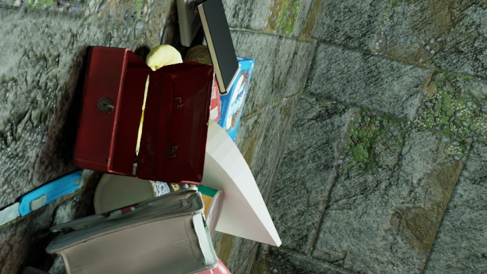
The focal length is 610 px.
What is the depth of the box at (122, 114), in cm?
78.6
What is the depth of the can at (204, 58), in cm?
113.6
